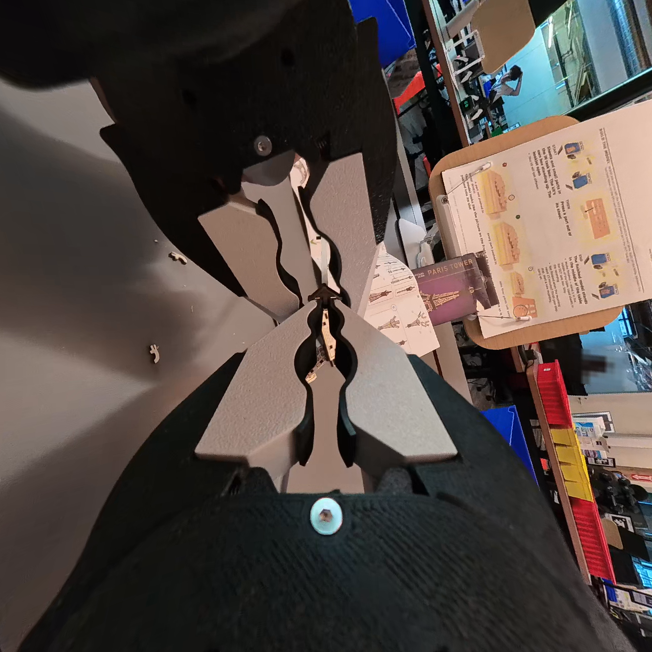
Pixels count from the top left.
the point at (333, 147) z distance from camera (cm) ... 9.9
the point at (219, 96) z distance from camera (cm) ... 8.2
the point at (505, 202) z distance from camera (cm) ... 44.4
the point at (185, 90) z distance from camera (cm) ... 8.0
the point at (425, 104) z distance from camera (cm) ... 252.8
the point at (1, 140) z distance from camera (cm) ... 14.7
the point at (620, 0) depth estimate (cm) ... 429.2
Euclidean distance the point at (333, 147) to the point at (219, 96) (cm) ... 3.8
